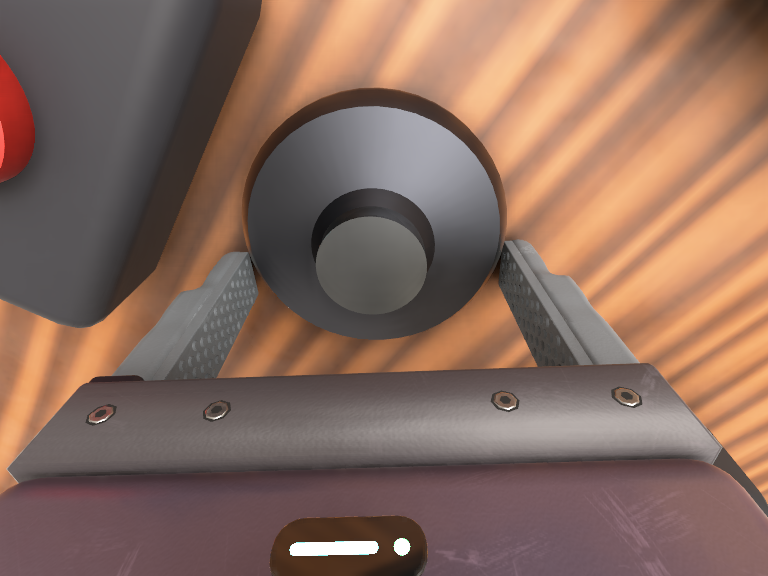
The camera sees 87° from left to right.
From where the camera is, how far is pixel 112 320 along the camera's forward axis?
0.187 m

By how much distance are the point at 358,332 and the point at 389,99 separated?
90 mm

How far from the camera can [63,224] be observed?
109mm

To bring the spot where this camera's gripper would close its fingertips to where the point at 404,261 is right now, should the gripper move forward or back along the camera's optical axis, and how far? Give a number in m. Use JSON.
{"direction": "back", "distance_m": 0.034}

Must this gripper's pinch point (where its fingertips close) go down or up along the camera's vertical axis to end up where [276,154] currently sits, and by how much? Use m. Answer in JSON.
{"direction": "up", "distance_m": 0.036}

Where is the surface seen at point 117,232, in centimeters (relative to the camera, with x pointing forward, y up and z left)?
(11.3, 1.5, 7.4)

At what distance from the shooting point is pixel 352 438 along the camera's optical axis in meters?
0.065

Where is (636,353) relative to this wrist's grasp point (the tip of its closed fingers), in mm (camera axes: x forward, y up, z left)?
(30, -39, -124)

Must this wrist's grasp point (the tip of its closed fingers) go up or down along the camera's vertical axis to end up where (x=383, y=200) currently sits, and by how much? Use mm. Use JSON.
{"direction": "up", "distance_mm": 20}

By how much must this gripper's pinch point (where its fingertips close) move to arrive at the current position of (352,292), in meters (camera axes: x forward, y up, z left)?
(-0.027, -0.010, 0.007)

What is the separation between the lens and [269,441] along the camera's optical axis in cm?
6.5

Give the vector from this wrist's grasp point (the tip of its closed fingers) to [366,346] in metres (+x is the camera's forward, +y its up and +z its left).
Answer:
(0.030, -0.036, 0.005)

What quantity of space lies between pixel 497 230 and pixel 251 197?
0.088 metres

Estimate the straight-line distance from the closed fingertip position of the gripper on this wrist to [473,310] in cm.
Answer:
5.0

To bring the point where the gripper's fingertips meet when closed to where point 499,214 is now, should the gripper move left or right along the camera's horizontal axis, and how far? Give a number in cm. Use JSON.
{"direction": "right", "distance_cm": 4.4}

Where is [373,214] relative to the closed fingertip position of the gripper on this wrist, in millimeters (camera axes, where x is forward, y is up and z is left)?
(-40, 14, 0)

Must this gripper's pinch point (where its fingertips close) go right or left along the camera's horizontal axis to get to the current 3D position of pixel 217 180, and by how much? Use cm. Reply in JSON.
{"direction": "left", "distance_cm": 6.0}

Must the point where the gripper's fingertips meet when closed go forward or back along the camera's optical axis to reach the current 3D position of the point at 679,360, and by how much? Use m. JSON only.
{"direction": "forward", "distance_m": 0.032}

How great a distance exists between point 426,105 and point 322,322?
0.299 ft

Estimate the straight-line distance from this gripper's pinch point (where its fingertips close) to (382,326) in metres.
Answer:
0.024
